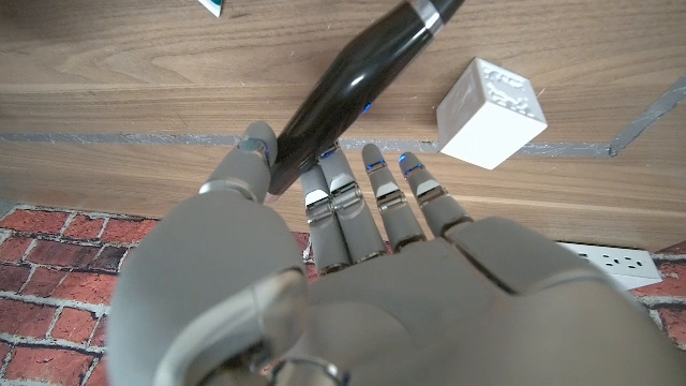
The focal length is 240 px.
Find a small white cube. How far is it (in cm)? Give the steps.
Pixel: (493, 99)
Edge pixels: (451, 90), (523, 145)
Apparent span = sqrt((523 - 451)**2 + (145 - 90)**2) = 91 px
Actual span ~ 7.2 cm
Depth = focal length * actual span / apparent span = 240 * 7.2 / 91 = 19.0 cm
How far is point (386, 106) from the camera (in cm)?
24.6
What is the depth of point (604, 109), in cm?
21.6
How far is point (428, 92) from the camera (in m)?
0.227
